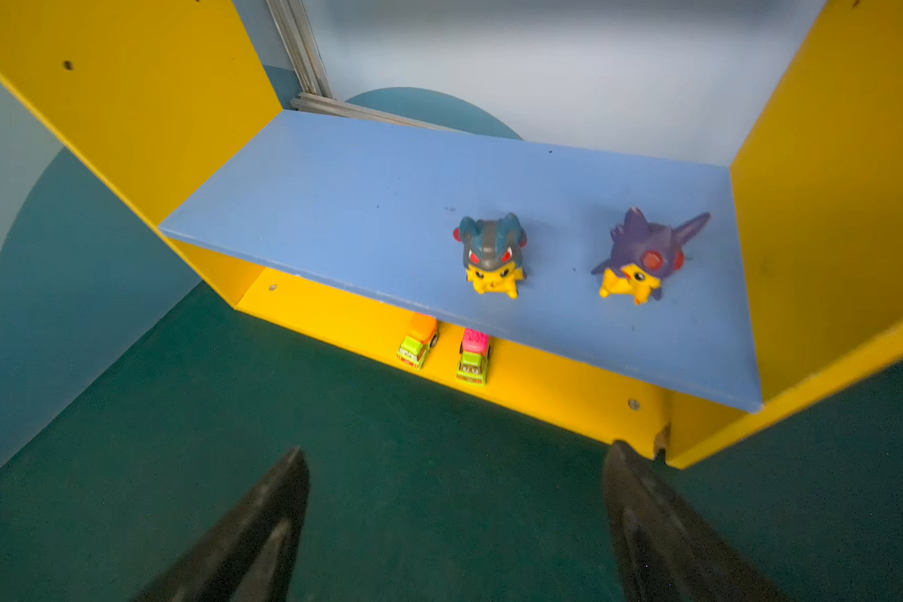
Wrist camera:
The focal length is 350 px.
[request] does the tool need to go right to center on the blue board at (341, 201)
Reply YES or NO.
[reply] NO
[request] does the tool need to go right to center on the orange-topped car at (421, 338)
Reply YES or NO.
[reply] NO
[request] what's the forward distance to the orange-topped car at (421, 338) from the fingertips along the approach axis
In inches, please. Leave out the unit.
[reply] 9.1
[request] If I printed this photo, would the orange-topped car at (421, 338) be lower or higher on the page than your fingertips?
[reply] higher
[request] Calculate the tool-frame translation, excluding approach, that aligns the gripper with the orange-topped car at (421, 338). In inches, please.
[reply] 1.0 to the left, 5.2 down
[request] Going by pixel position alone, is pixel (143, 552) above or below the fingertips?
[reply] below
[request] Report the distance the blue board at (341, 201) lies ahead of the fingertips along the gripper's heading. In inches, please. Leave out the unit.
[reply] 10.4
